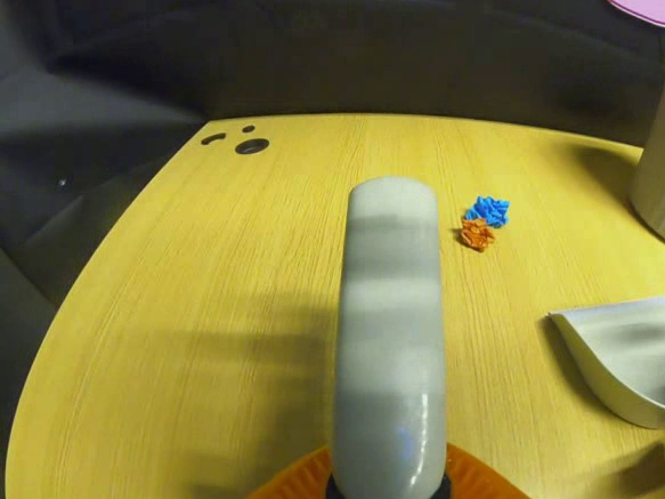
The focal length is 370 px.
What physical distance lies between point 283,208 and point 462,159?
0.267 metres

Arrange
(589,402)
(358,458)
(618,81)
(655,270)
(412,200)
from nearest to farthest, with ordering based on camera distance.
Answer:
(358,458), (412,200), (589,402), (655,270), (618,81)

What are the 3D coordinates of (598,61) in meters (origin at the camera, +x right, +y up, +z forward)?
(0.390, 0.352, 0.382)

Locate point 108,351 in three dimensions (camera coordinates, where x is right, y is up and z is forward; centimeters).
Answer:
(-21.5, -10.0, 28.6)

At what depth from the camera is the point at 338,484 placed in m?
0.094

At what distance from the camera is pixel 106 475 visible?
0.194 metres

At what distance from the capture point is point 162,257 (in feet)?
1.227

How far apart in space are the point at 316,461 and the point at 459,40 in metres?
0.574

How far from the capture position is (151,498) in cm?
18.4

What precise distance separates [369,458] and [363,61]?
0.578 m

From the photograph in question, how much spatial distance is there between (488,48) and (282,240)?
0.435 m

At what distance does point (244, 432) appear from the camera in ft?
0.740

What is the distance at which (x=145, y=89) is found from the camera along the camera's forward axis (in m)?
0.561

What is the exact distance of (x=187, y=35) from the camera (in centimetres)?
45.8

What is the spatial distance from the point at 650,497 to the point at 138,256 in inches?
22.05

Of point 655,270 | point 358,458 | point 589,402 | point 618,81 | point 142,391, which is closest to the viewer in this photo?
point 358,458

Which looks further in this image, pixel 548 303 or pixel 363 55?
pixel 363 55

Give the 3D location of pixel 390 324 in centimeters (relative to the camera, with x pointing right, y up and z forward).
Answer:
(1.9, -2.8, 11.7)

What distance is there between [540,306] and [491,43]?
43.3 centimetres

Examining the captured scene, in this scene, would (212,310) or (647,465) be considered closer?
(647,465)

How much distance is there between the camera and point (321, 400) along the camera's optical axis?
9.53 inches

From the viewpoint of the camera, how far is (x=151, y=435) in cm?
22.3

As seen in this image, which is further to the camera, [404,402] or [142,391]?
[142,391]
